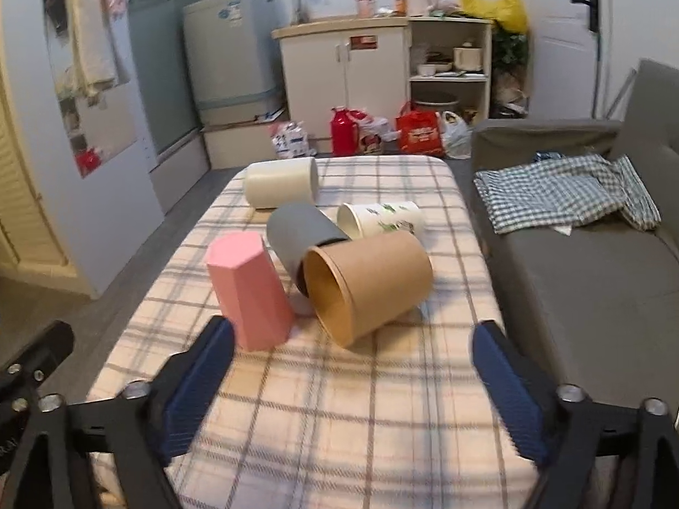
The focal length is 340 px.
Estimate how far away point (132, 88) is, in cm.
126.5
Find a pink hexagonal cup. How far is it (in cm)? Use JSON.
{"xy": [251, 297], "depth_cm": 26.2}
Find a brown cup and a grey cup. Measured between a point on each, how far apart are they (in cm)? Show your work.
Brown cup: pixel (365, 282), depth ≈ 25.5 cm
Grey cup: pixel (298, 228), depth ≈ 33.6 cm
Gap in the image plane ≈ 7.7 cm
Depth gap = 33.6 − 25.5 = 8.1 cm
Distance = √(gap in the image plane² + depth gap²) = √(7.7² + 8.1²) = 11.2 cm
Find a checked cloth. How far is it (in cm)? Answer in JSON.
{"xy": [570, 190], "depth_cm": 77.9}
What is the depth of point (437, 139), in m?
1.815
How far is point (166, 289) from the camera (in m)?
0.362
